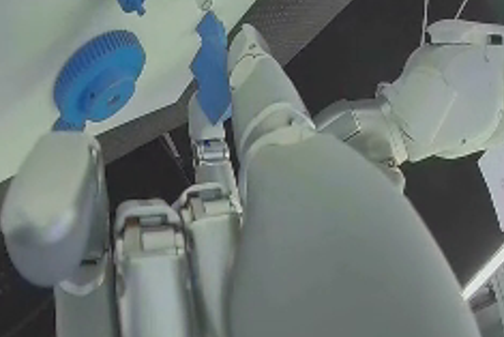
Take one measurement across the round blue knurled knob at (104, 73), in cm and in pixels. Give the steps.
Physical span ≈ 5.9 cm
Edges: (60, 118), (138, 40)
Apparent span = √((138 - 60)² + (118 - 40)²) = 110 px
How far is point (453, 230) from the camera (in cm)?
101.2
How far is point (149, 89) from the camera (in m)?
0.247
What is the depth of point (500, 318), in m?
2.196
